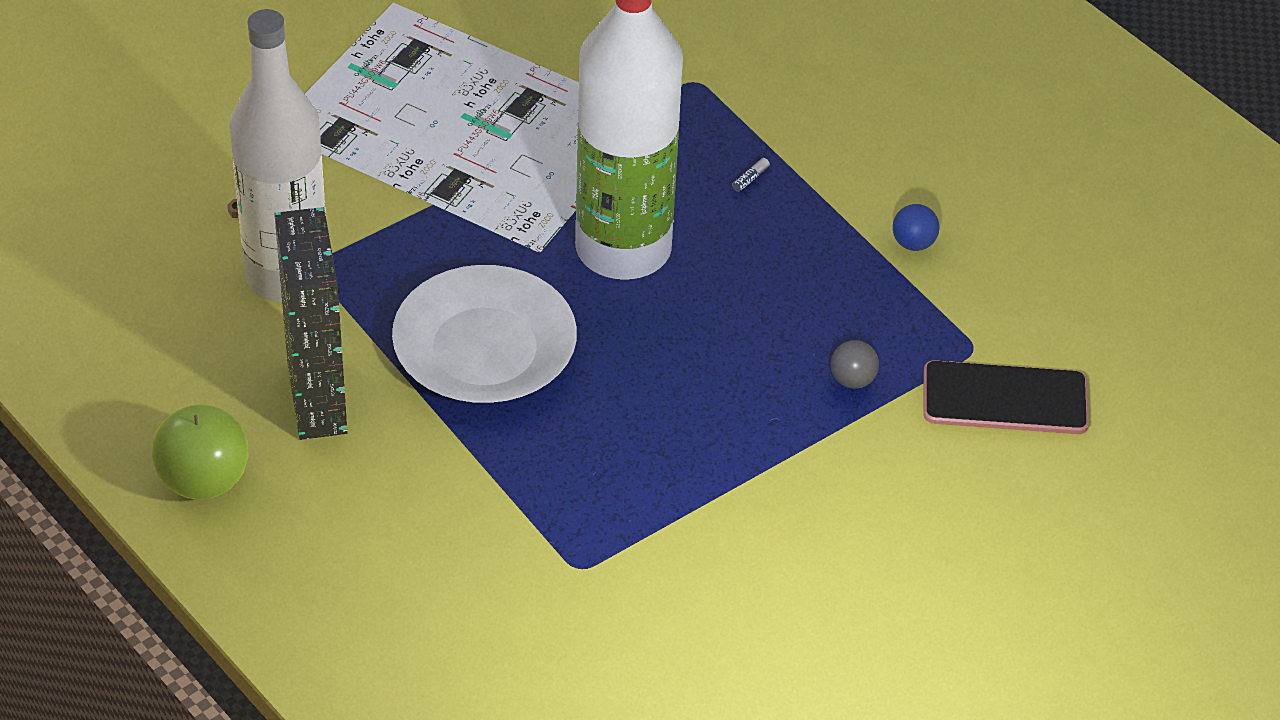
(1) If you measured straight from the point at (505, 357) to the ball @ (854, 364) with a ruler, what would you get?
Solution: 0.31 m
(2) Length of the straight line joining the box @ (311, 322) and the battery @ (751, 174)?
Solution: 0.51 m
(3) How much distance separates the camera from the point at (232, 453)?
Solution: 2.44 m
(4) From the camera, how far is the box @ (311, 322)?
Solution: 2.42 m
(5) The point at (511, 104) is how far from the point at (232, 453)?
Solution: 0.53 m
